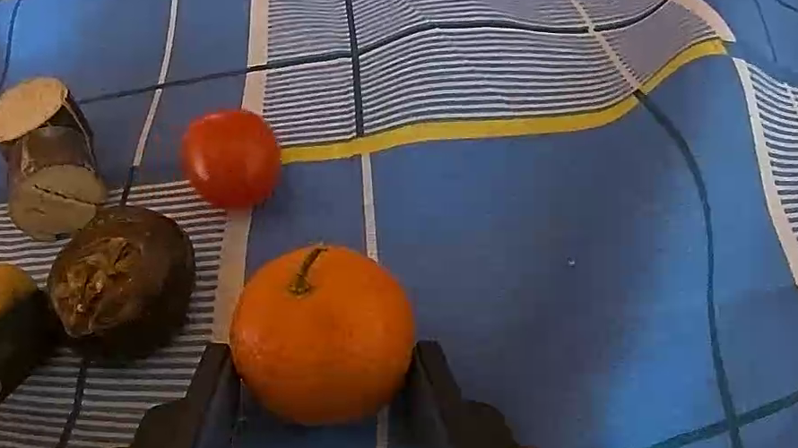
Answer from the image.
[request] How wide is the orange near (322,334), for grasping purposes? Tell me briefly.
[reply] The estimated width of the orange near (322,334) is 3.8 cm.
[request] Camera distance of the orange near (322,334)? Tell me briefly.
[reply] Relative to the camera, the orange near (322,334) sits at a depth of 10.1 cm.
